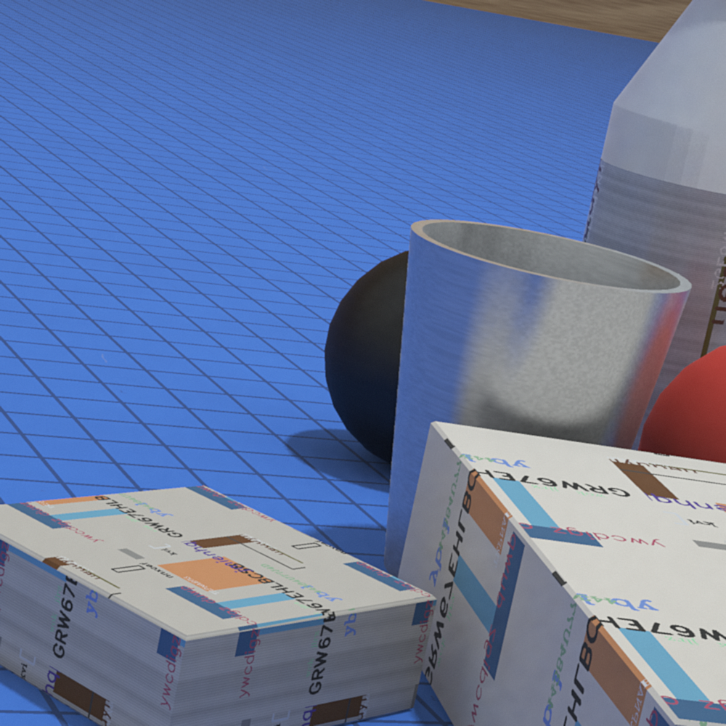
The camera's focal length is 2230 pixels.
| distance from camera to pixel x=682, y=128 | 26.7 in. |
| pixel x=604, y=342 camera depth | 22.2 in. |
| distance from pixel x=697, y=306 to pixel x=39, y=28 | 50.0 in. |
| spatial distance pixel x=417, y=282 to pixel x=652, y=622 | 6.8 in. |
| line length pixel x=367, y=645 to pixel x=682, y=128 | 9.9 in. |
